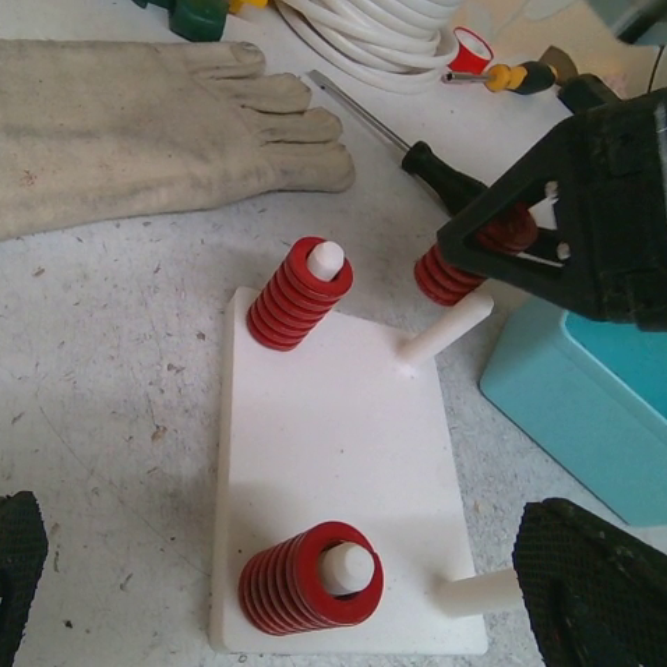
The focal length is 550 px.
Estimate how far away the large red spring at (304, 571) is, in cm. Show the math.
Actual size ≈ 2.8 cm
Opposite edges: (290, 540), (330, 627)
Size in the image = √((330 − 290)² + (627 − 540)²) = 96 px
Depth = focal length × actual size / size in the image = 550 × 2.8 / 96 = 16.0 cm
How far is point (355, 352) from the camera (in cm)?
28.5
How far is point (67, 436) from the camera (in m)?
0.214
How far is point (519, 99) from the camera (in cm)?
60.3
